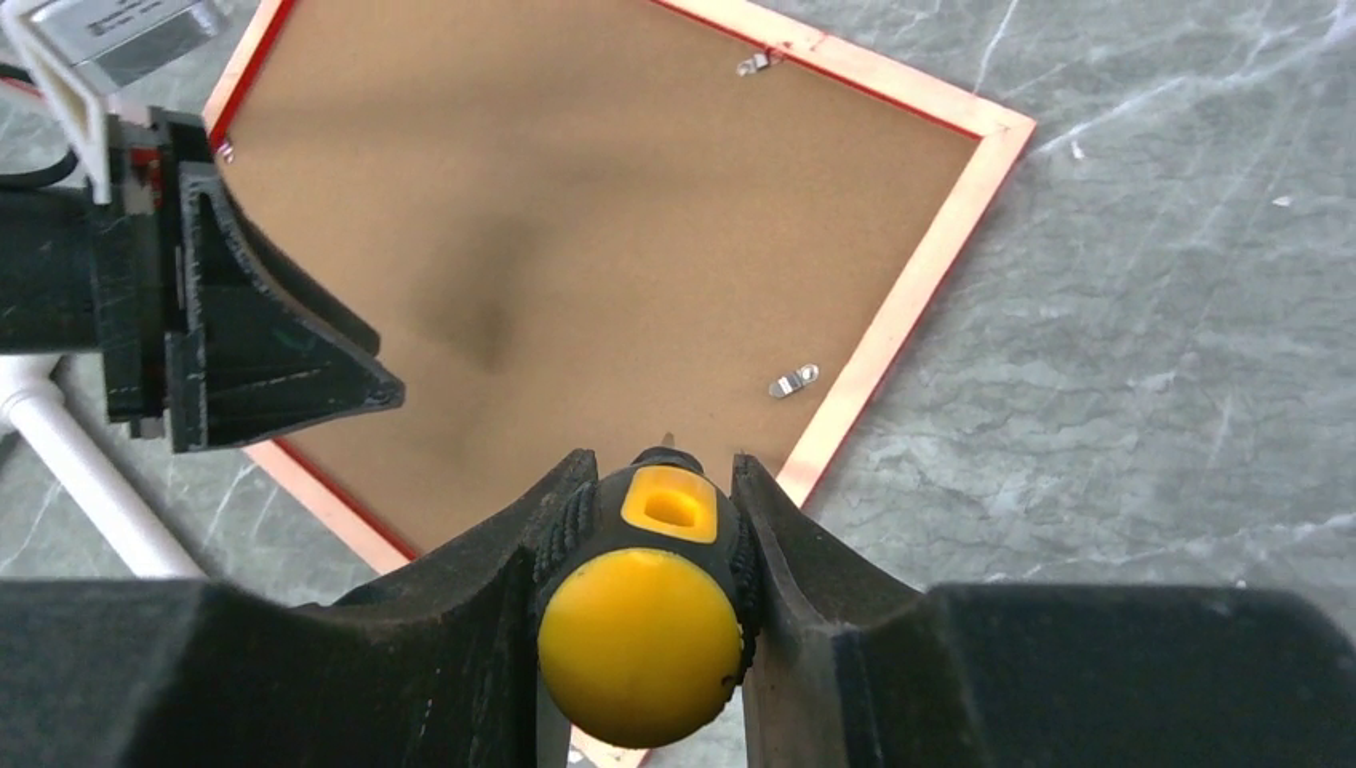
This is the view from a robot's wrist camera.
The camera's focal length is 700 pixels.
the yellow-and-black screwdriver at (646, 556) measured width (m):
0.034
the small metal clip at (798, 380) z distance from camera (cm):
30.8
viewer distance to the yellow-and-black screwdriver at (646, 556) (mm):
89
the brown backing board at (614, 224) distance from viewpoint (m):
0.345
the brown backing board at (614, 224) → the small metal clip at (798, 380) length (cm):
12.1
